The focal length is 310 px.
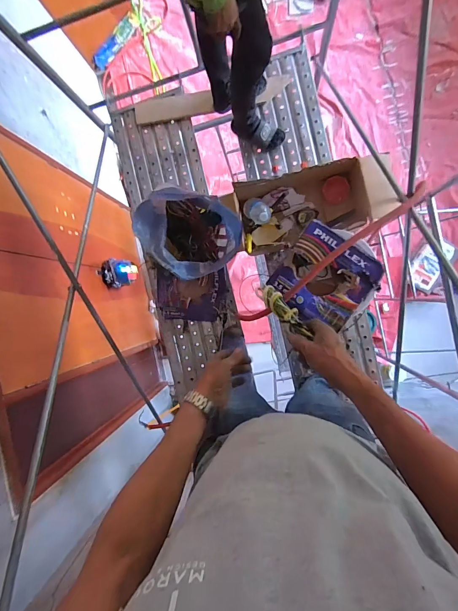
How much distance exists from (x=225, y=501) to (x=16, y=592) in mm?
2149

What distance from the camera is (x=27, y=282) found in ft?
6.517

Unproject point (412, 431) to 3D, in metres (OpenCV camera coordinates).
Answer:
(0.248, 0.171, 0.421)

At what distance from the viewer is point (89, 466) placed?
84.05 inches

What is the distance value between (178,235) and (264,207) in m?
0.369

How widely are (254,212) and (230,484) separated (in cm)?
109.3

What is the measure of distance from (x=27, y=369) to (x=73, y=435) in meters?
0.726

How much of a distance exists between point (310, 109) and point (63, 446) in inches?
100.60

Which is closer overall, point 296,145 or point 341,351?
point 341,351

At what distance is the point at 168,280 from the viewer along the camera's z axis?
1.491 m

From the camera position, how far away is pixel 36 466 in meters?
0.800

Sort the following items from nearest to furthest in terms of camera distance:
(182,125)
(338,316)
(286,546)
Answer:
(286,546)
(338,316)
(182,125)

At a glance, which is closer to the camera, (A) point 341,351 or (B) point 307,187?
(A) point 341,351

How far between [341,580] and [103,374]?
2.574 m

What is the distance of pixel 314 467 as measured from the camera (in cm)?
32.6

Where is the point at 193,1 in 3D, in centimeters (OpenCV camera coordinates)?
(-7.8, -67.3, 68.7)

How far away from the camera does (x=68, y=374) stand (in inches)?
90.57

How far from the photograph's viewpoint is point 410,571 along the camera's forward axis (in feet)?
0.705

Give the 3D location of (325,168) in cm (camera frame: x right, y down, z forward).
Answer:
(39.3, -55.8, 126.6)

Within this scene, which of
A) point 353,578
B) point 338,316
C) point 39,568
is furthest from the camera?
point 39,568

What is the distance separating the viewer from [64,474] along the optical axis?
2009 mm

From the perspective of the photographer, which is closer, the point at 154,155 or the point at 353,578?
the point at 353,578

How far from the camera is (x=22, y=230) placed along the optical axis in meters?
2.028
